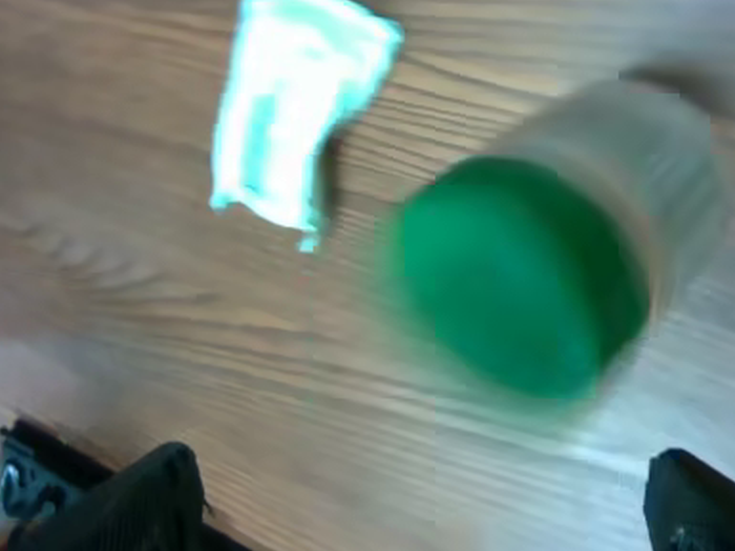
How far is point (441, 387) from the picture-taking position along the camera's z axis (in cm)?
33.2

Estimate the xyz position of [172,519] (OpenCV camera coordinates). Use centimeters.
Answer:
(-2.7, 3.4, 9.0)

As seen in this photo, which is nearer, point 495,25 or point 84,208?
point 495,25

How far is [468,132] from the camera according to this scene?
27.7cm

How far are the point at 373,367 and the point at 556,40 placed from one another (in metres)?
0.198

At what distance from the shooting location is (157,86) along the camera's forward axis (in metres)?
0.371

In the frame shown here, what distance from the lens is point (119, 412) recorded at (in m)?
0.510

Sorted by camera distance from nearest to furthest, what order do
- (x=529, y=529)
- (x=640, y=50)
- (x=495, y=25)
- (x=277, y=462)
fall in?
(x=640, y=50) → (x=495, y=25) → (x=529, y=529) → (x=277, y=462)

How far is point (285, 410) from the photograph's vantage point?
1.332ft

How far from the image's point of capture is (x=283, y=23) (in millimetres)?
286

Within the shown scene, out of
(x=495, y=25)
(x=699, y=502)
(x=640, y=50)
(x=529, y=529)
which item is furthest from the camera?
(x=529, y=529)

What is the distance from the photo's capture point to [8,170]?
480mm

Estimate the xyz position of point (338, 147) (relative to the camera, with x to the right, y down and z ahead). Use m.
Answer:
(-0.014, -0.065, 0.317)

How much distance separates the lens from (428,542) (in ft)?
1.236

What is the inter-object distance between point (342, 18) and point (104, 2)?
178 mm

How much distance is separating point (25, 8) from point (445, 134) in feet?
0.991

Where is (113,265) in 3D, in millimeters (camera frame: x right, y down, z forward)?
(-175, -7, 450)

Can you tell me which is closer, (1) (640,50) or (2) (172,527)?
(2) (172,527)

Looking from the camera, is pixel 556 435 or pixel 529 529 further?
pixel 529 529

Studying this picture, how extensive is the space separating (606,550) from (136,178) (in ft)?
1.147

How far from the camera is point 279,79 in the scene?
0.294m

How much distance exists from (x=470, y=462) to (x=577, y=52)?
218 mm

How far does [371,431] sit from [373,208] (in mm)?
137
